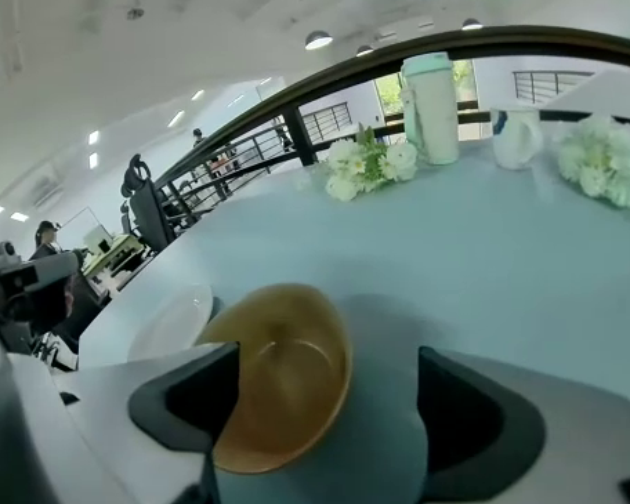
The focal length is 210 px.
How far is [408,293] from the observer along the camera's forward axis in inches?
6.34

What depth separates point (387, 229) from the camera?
0.236 m

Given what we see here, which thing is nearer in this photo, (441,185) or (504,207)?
(504,207)

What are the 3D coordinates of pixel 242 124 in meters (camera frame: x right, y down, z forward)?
(-0.310, -0.534, 0.782)

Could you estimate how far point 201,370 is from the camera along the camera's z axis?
0.185 feet

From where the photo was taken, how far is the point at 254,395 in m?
0.111

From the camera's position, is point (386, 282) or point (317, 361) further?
point (386, 282)

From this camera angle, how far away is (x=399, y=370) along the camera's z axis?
0.387 ft

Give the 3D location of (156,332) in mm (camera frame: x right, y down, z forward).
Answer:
(-226, 114, 250)

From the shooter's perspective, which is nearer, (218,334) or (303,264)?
(218,334)

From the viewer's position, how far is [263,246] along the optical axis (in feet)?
1.051

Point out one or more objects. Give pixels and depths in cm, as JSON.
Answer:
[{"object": "bowl", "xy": [275, 377], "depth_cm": 11.6}]

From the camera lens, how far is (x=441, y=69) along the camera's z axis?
223mm

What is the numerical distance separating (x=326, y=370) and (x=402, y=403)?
50mm

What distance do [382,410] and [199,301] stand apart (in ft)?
0.841

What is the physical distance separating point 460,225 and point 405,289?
102 mm

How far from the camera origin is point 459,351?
0.360 feet

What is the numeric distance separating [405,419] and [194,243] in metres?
0.530
